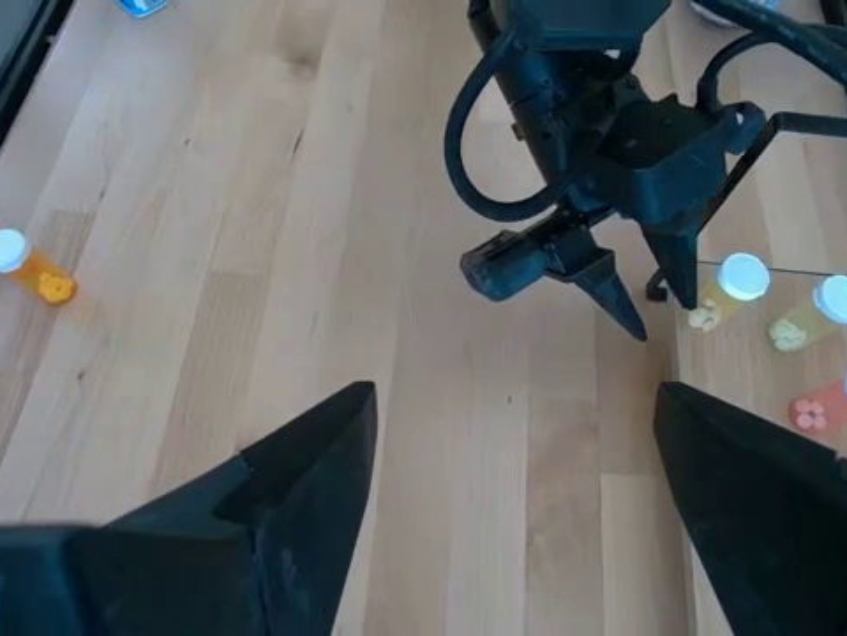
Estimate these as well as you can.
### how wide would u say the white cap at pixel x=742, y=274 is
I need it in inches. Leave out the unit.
1.0

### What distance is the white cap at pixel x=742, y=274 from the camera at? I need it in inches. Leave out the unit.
12.4

